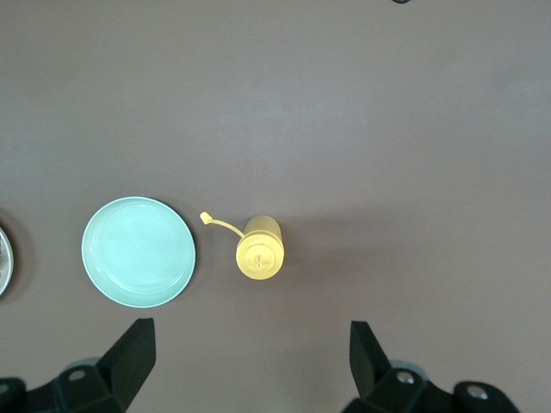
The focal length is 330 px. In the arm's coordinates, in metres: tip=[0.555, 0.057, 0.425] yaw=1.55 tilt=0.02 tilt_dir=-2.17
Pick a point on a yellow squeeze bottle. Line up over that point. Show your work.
Yellow squeeze bottle: at (259, 254)
Going straight down, the gripper lands at: (272, 225)
Offset right in the image: about -0.014 m
Offset up in the image: about -0.025 m
Image right, in the arm's axes = (cos(yaw), sin(yaw)) = (cos(1.55), sin(1.55)) = (0.021, 1.000)
Image up, in the arm's axes = (-sin(yaw), cos(yaw)) = (-1.000, 0.021)
Move = offset right * image right + offset up * image up = -0.014 * (0.021, 1.000) + (-0.025) * (-1.000, 0.021) = (0.025, -0.015) m
Goal = tip + move = (0.555, 0.057) + (0.025, -0.015) = (0.580, 0.042) m
Distance to move = sqrt(0.025^2 + (-0.015)^2) = 0.029 m
Already lined up (within 0.02 m)? 0.029 >= 0.02, so no
